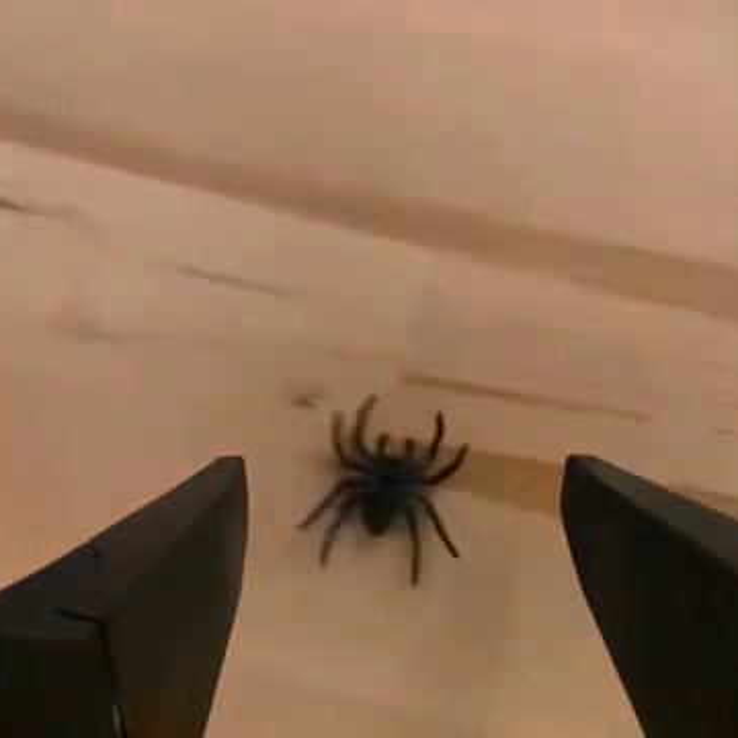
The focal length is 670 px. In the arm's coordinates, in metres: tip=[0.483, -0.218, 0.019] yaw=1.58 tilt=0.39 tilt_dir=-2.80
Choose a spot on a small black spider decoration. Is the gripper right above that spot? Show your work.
Small black spider decoration: at (388, 480)
Where the gripper would land: (421, 466)
Error right in the image ≈ -0.006 m
Error up in the image ≈ -0.003 m
Image right, in the arm's axes = (cos(yaw), sin(yaw)) = (cos(1.58), sin(1.58)) = (-0.009, 1.000)
Image up, in the arm's axes = (-sin(yaw), cos(yaw)) = (-1.000, -0.009)
Move = error right × image right + error up × image up = -0.006 × (-0.009, 1.000) + (-0.003) × (-1.000, -0.009) = (0.003, -0.006) m
New position = tip + move = (0.483, -0.218) + (0.003, -0.006) = (0.486, -0.224) m
Distance to move = √(0.003² + (-0.006)²) = 0.007 m
Lined up (within 0.02 m)? 0.007 < 0.02, so yes
